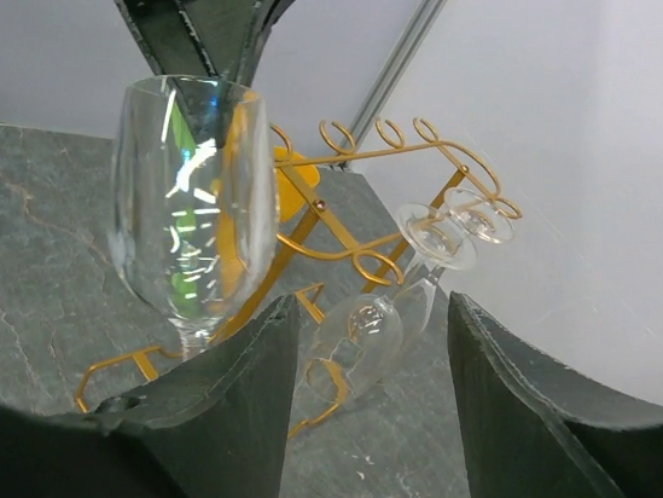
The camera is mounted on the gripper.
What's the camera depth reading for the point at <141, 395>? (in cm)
It's roughly 8.1 cm from the lens.
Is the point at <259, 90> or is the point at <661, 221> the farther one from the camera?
The point at <259, 90> lies farther out.
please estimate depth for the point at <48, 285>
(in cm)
Somewhere near 60.5 cm.
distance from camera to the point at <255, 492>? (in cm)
Its depth is about 9.5 cm.
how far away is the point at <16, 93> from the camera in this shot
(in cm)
Estimated at 80.3 cm.
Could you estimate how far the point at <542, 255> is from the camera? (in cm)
The camera is 81.8 cm from the point at <542, 255>.
